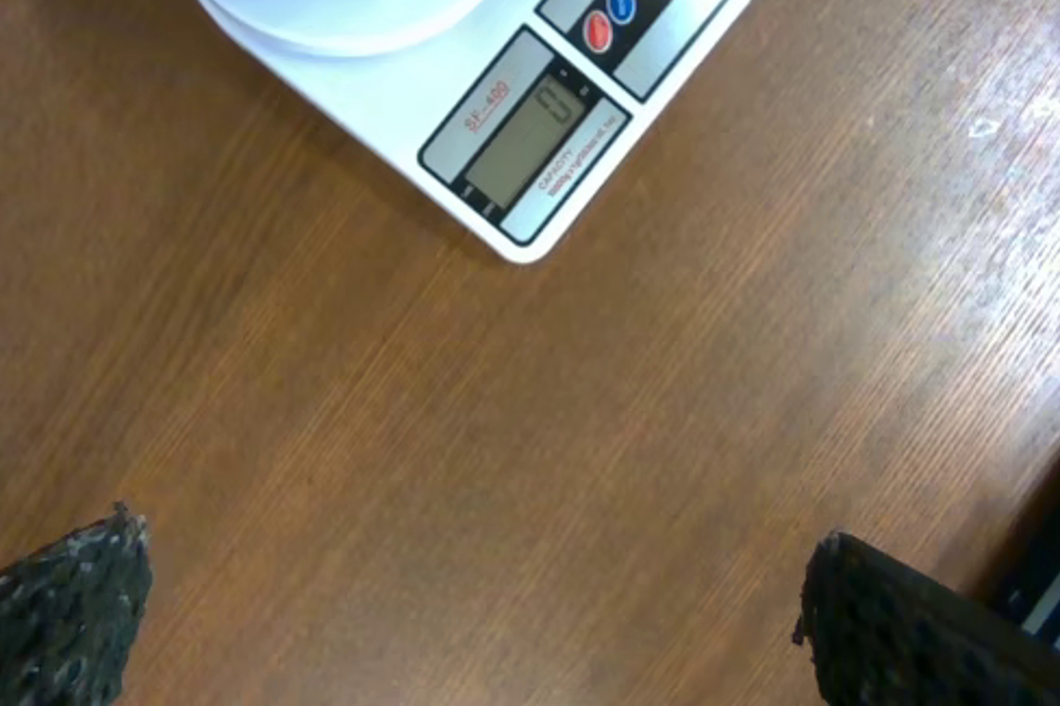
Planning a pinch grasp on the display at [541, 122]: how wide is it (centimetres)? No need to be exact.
2 centimetres
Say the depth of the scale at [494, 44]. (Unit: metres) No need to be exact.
0.27 metres
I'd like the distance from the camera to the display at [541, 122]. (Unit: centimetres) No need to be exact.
27 centimetres
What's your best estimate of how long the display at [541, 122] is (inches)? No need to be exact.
2 inches
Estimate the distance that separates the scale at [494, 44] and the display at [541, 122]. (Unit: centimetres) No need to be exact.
3 centimetres
